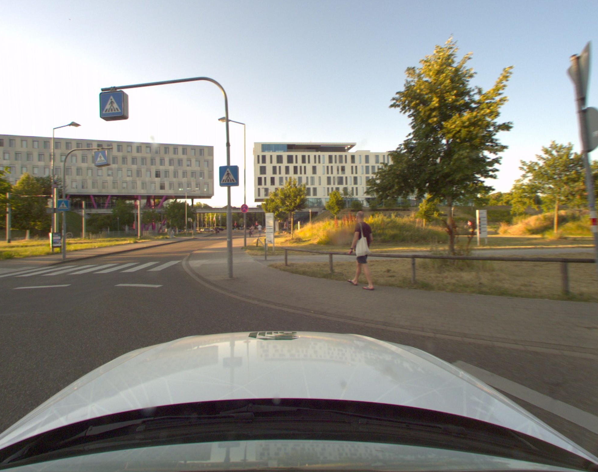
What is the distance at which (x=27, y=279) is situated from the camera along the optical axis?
956 centimetres

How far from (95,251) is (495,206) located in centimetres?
8976

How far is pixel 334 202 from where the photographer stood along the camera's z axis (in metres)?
38.7

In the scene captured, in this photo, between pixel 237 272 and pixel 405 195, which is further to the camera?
pixel 237 272

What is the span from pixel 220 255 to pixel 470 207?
80910 millimetres

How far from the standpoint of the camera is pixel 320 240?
22.9 m

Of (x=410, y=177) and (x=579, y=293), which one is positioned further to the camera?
(x=410, y=177)

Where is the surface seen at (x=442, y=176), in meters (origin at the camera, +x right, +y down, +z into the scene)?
(4.00, -1.70, 8.77)

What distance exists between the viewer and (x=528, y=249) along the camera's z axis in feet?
53.0

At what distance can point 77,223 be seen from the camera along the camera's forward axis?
207 ft

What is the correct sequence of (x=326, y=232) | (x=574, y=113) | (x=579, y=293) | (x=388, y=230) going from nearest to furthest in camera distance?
(x=574, y=113), (x=579, y=293), (x=388, y=230), (x=326, y=232)

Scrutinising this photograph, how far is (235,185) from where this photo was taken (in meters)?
8.50

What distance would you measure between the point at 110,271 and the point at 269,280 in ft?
23.8

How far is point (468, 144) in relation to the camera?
902cm

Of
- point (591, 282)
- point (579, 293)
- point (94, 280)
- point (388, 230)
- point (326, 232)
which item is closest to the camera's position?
point (579, 293)

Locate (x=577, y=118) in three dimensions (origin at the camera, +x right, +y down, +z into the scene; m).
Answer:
(3.84, -1.63, 4.45)

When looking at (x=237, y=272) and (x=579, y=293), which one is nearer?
(x=579, y=293)

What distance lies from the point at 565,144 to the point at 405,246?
1388 cm

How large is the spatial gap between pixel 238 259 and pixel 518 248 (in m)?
14.4

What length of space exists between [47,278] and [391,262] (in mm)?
12528

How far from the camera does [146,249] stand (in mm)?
24264

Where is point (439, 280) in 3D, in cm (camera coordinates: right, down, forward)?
(339, 106, 771)

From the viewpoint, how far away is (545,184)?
2229 cm
